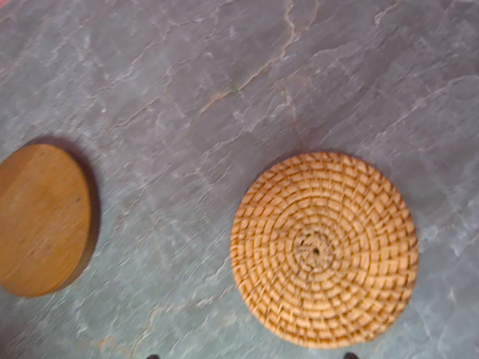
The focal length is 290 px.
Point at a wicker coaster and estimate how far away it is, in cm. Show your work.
Position in the image: (324, 241)
Opposite edges: (232, 269), (414, 230)
Size in the image = sqrt((414 - 232)^2 + (269 - 230)^2) = 186 px
True size ≈ 10.6 cm
Depth = focal length * true size / size in the image = 290 * 10.6 / 186 = 16.5 cm
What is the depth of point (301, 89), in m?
0.185
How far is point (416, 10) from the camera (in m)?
0.170
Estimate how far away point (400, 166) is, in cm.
16.6
